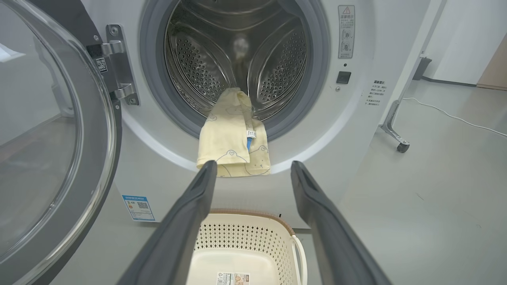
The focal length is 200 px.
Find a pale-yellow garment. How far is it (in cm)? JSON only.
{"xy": [222, 137], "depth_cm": 41.5}
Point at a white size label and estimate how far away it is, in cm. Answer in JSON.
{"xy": [345, 48], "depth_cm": 33.3}
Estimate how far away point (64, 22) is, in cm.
22.3
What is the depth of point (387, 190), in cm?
77.8
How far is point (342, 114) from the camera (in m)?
0.394
